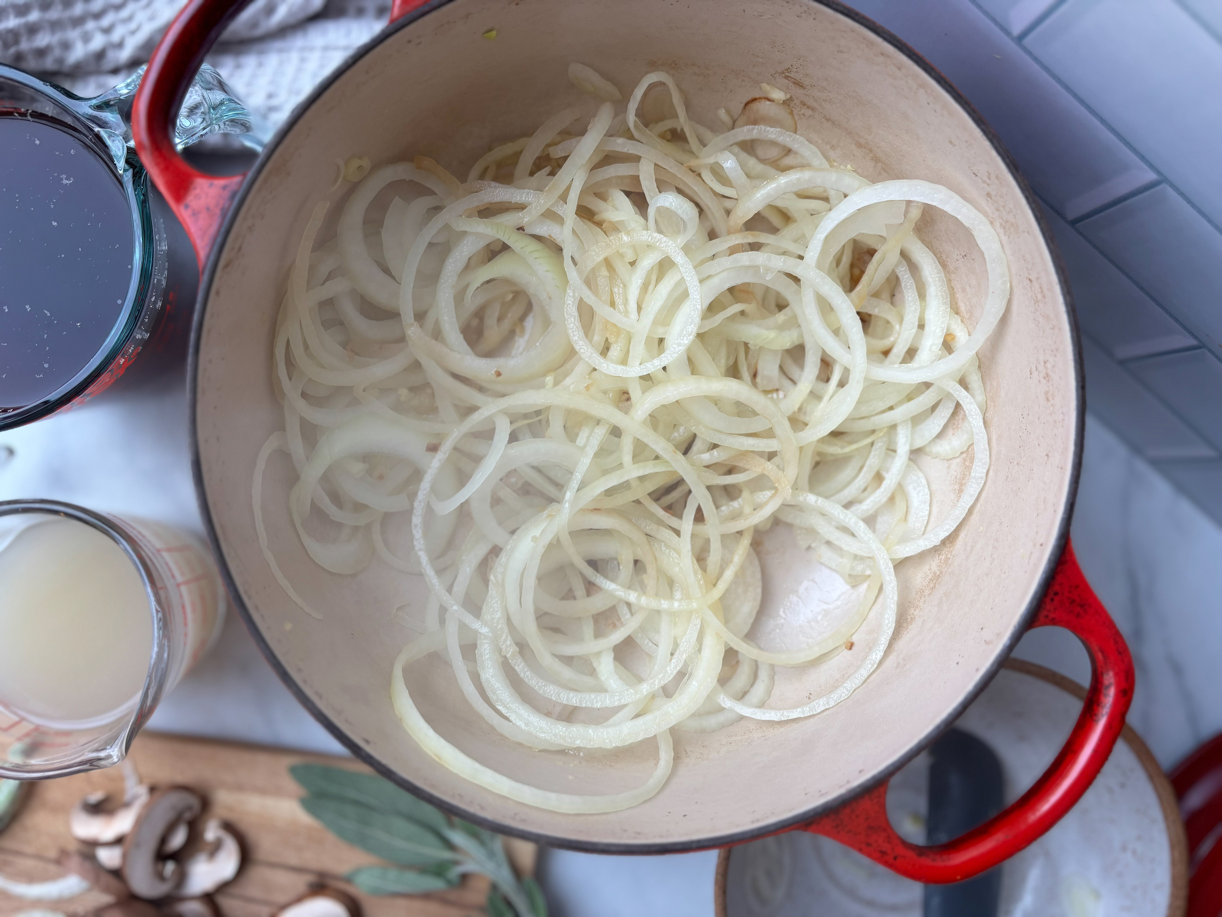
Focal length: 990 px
the glass pitcher handle located at (191, 120) grip opening:
0.028 meters.
